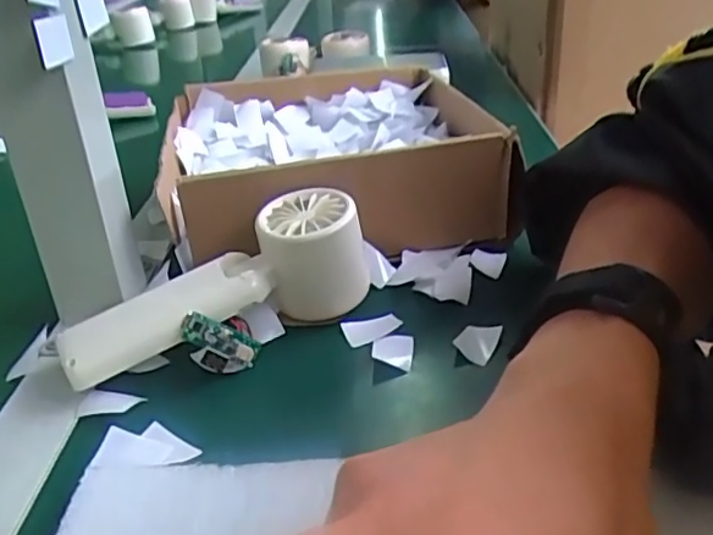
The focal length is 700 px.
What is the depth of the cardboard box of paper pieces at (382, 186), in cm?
50.2
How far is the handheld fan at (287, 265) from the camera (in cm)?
36.2
